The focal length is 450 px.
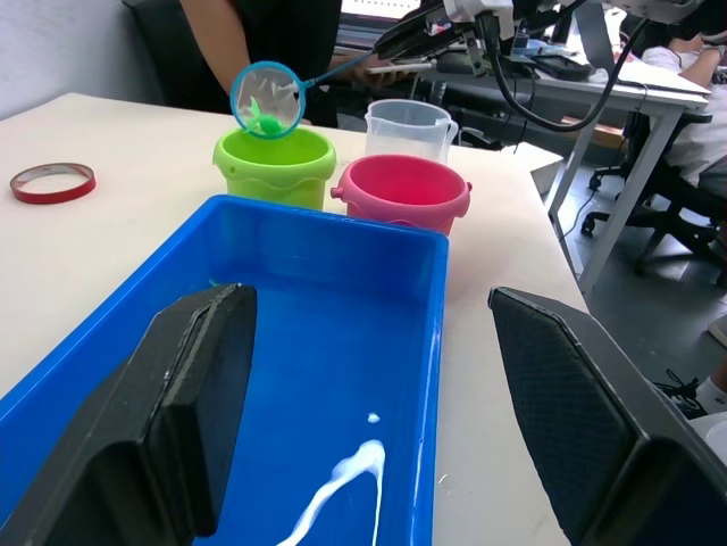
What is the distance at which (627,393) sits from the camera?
0.199 ft

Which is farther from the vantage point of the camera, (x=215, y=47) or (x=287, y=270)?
(x=215, y=47)

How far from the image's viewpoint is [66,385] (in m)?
0.224

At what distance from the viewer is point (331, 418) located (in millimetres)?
276

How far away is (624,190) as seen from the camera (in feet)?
3.880

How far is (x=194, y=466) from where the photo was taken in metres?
0.062

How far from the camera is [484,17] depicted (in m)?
0.319

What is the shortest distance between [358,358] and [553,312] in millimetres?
253

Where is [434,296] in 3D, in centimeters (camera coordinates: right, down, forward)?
(4.5, 1.6, 27.6)

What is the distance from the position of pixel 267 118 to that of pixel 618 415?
0.434 meters

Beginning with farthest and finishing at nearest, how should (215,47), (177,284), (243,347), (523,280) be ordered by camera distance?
(215,47) → (523,280) → (177,284) → (243,347)

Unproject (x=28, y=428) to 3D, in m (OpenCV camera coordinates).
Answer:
(-0.155, 0.073, 0.205)

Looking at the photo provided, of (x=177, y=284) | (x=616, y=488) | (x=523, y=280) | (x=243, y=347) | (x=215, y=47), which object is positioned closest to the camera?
(x=616, y=488)

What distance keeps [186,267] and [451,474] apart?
0.227 m

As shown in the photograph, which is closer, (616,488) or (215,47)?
(616,488)

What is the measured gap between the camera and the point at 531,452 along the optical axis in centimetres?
8.2

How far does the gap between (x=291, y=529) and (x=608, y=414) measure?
20.7 cm

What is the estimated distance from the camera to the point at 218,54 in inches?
31.74

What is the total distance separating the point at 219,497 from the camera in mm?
69

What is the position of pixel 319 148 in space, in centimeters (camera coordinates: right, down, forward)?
(-4.2, -12.2, 44.5)

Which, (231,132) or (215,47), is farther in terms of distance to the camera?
(215,47)

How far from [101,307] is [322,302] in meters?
0.168
